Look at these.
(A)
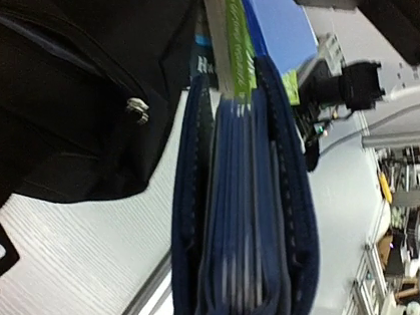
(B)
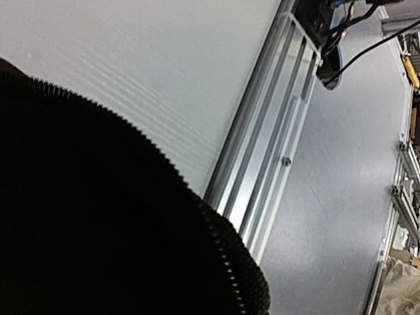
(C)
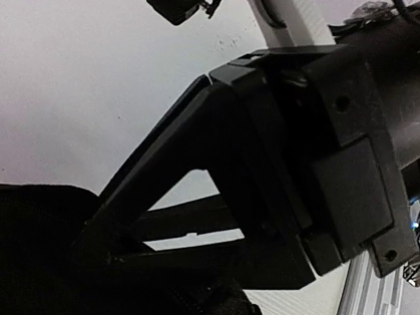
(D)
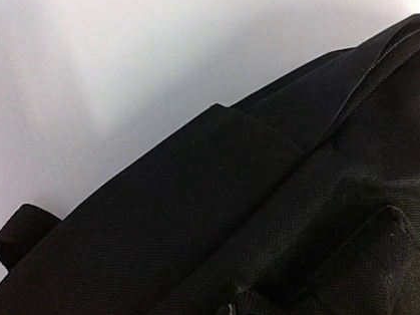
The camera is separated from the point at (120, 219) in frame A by 33.8 cm.
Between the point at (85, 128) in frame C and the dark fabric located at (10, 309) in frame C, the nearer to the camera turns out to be the dark fabric located at (10, 309) in frame C.
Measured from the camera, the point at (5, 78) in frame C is 27.6 cm away.
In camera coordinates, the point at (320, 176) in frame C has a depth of 8.3 cm.
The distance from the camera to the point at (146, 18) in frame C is 40.6 cm.
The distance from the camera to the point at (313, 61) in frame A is 64.2 cm.
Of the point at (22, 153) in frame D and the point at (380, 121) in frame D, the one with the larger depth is the point at (22, 153) in frame D.
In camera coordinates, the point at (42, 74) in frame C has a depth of 29.9 cm.
